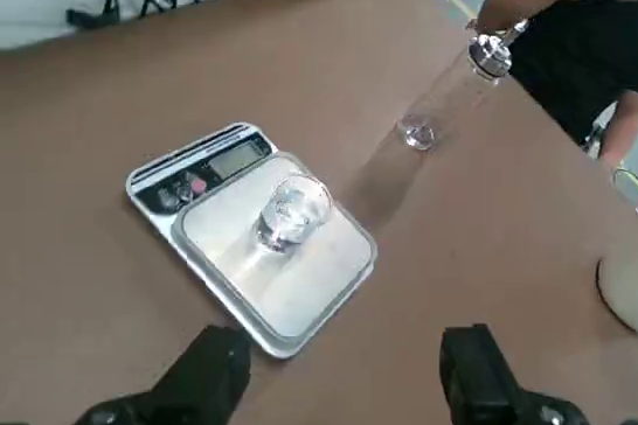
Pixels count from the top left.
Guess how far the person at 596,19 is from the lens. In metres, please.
approx. 1.201m
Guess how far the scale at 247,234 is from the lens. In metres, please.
approx. 0.391m
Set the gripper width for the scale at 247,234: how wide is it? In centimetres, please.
approx. 12.5cm
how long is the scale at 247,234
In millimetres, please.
approx. 204mm
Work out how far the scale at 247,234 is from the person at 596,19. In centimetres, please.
approx. 118.1cm
